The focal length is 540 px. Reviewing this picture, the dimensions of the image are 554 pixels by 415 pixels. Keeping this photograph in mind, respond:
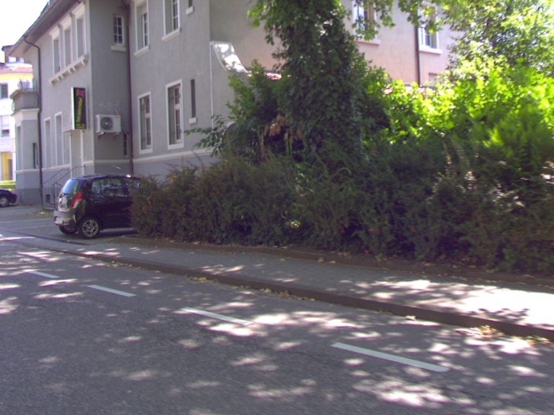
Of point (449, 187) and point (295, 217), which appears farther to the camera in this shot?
point (295, 217)

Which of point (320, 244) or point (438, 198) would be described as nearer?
point (438, 198)

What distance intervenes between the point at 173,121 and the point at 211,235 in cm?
879

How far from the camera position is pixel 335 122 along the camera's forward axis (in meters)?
8.97

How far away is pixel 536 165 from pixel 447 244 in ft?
5.12

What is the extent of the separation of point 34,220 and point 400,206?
16223mm

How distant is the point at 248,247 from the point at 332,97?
2866 millimetres

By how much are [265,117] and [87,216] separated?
15.9ft

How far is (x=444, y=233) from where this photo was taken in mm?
7407

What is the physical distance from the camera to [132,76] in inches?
813

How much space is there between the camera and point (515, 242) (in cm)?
729

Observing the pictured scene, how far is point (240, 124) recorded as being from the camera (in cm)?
1345

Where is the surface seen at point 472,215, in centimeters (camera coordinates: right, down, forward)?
(256, 9, 729)

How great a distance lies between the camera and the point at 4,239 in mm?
13686

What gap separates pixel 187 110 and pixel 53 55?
10.9 metres

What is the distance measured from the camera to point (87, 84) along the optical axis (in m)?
20.3

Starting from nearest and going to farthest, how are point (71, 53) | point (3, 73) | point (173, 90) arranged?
point (173, 90) → point (71, 53) → point (3, 73)

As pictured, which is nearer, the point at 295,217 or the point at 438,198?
the point at 438,198

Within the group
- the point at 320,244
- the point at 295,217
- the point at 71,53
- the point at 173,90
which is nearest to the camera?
the point at 320,244

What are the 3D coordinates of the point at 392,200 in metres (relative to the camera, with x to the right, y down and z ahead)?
(1.66, -0.10, 7.93)

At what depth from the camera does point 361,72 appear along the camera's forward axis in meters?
9.14

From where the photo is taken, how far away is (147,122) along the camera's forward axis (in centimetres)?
2018

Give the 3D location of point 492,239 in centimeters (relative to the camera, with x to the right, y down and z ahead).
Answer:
(270, 38, 698)
